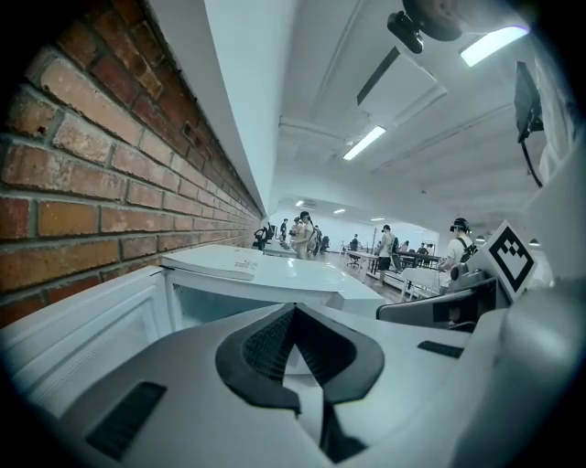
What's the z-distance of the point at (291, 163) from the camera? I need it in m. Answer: 3.37
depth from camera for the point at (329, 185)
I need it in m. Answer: 3.46
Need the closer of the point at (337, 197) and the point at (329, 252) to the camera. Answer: point at (337, 197)
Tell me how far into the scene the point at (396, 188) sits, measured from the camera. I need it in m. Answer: 3.46
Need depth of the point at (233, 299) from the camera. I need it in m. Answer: 0.47
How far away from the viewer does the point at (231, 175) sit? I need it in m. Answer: 0.80
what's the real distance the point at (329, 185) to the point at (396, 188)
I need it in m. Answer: 2.13
